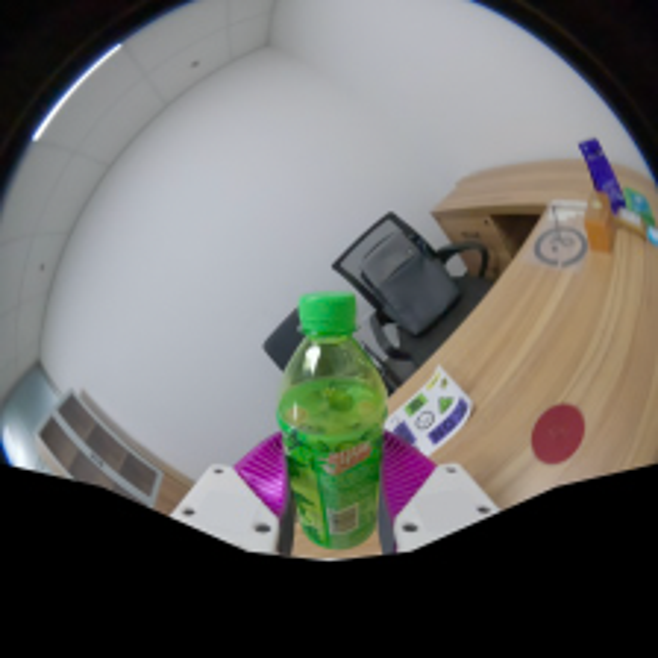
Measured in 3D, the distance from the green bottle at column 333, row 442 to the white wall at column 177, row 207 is 1.7 m.
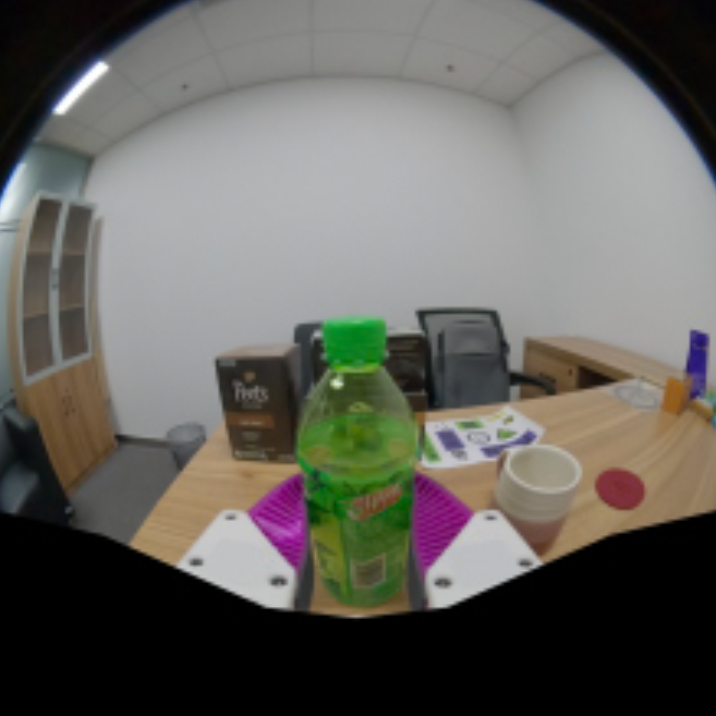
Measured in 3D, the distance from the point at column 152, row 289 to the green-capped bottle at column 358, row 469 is 2.0 m.
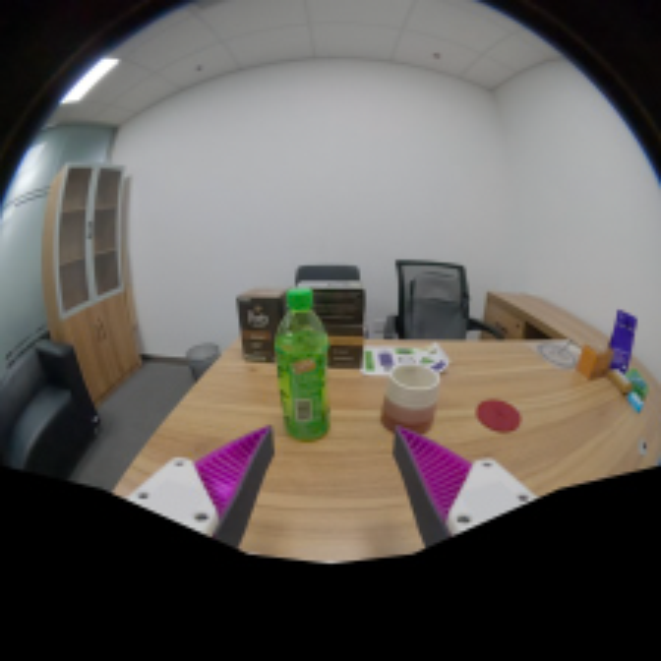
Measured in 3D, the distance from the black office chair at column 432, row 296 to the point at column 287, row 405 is 1.1 m.
